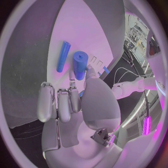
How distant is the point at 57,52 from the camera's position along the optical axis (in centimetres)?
7.3

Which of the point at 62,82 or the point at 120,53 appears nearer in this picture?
the point at 62,82

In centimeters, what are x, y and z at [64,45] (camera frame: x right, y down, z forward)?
(-2.8, -4.8, 6.3)

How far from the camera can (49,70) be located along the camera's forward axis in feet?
0.283

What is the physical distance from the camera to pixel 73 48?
0.087m

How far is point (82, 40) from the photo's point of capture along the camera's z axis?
0.084 m

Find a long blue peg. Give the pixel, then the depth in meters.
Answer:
(63, 56), 0.072 meters

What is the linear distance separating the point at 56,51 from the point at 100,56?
16.8 centimetres

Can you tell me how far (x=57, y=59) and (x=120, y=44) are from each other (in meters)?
0.379

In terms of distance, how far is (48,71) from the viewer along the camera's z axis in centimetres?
8.5

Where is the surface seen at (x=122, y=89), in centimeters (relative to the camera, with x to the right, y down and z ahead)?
(33.4, 3.9, 31.0)

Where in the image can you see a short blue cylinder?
(79, 64)

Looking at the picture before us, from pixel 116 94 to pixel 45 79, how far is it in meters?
0.427

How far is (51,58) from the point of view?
7.2 cm

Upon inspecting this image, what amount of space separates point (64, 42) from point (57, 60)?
3.5cm

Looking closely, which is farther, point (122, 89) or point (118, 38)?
point (122, 89)

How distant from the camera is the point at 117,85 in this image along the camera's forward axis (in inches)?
14.10

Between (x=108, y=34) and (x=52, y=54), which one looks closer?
(x=52, y=54)

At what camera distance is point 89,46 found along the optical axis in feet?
0.350
